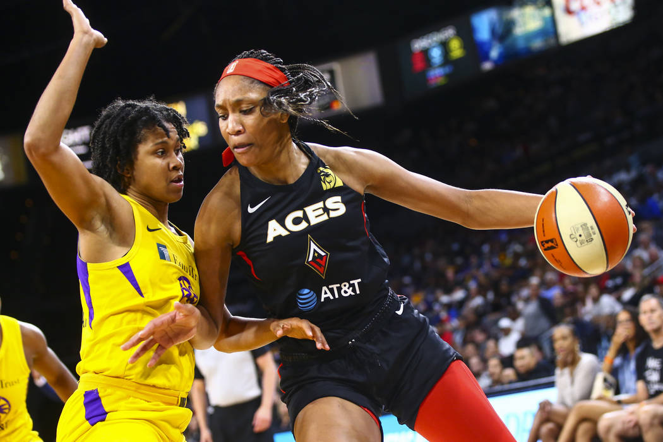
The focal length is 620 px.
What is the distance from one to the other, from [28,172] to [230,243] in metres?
15.4

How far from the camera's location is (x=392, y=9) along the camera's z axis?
53.2 feet

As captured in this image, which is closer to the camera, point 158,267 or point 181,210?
point 158,267

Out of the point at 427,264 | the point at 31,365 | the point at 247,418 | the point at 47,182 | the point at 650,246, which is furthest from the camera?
the point at 427,264

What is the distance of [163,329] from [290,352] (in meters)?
0.63

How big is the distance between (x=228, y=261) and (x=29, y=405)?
10200mm

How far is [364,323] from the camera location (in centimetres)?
254

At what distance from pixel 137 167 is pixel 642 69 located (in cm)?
1440

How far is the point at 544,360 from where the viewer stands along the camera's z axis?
7.13 meters

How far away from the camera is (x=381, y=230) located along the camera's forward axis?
16578 millimetres

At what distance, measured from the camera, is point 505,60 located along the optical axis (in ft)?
44.4

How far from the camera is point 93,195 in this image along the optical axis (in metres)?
2.13

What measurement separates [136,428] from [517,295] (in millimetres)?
8806

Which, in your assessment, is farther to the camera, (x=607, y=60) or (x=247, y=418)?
(x=607, y=60)

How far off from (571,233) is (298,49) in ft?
48.1

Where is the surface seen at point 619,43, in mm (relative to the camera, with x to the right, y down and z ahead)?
(7133, -4392, 15281)

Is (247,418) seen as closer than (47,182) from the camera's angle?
No

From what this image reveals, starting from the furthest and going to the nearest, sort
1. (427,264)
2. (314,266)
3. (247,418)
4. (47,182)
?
(427,264) > (247,418) > (314,266) > (47,182)

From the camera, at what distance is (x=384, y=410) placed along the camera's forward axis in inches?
103

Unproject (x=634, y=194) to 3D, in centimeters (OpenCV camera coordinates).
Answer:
(540, -48, 1096)

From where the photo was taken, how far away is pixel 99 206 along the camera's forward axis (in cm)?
216

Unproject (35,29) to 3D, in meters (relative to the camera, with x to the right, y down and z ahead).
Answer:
(-7.07, -4.55, 14.69)

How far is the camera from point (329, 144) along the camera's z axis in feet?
55.6
